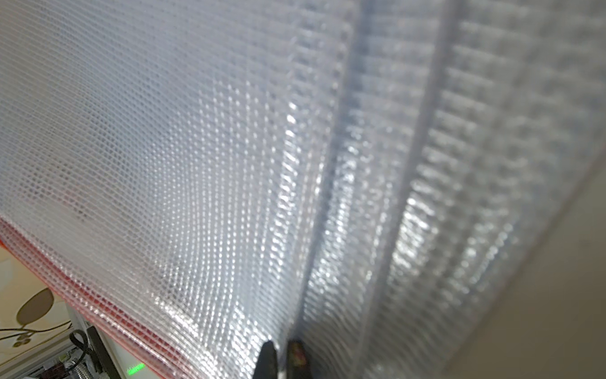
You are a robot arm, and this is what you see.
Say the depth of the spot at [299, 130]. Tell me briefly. Estimated at 6.5 cm.
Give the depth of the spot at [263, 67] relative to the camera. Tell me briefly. 6.5 cm.
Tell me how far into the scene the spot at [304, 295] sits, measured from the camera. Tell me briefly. Approximately 8.5 cm.
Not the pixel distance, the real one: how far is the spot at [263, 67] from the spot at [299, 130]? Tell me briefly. About 1.5 cm apart.
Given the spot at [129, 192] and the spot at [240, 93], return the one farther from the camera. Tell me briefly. The farther one is the spot at [129, 192].
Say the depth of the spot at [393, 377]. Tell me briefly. Its depth is about 7.7 cm.
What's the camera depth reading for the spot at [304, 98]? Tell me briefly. I'd say 6.2 cm.
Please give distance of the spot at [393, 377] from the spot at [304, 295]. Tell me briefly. My estimate is 2.8 cm.
